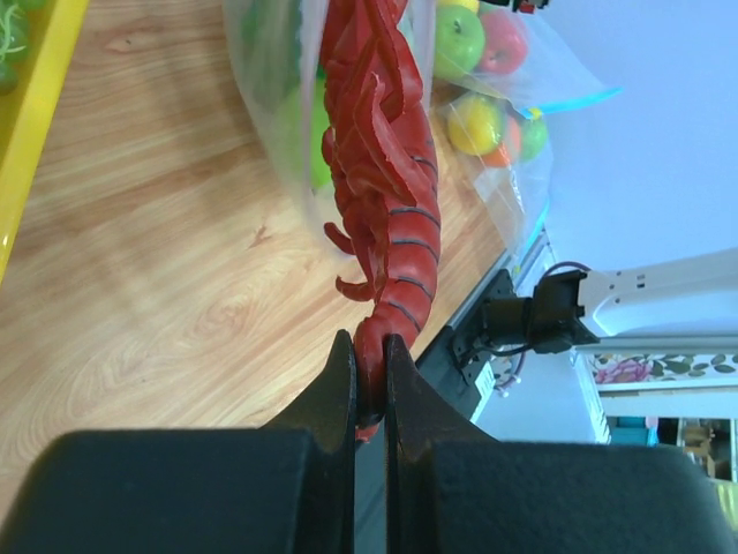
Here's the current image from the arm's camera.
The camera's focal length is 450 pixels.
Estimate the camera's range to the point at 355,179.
16.9 cm
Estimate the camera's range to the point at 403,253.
16.0 cm
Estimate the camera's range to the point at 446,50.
51.7 cm
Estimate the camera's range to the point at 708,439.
279.8 cm
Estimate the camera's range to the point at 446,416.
8.4 cm
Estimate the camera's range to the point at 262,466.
3.6 cm
